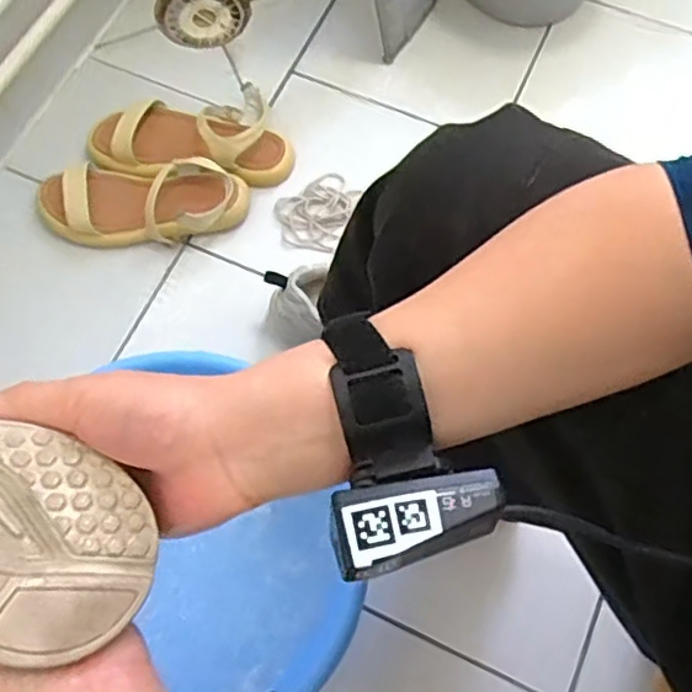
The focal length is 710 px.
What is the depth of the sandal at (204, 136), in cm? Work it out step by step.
Edge pixels: (87, 142), (290, 143)
True size: about 26.4 cm
Size in pixels = sqrt((290 - 87)^2 + (143 - 142)^2) = 203 px
Depth = focal length * true size / size in pixels = 710 * 26.4 / 203 = 92.3 cm
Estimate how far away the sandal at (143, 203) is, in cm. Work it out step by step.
Edge pixels: (36, 208), (251, 197)
True size: about 26.9 cm
Size in pixels = sqrt((251 - 36)^2 + (208 - 197)^2) = 215 px
Depth = focal length * true size / size in pixels = 710 * 26.9 / 215 = 88.8 cm
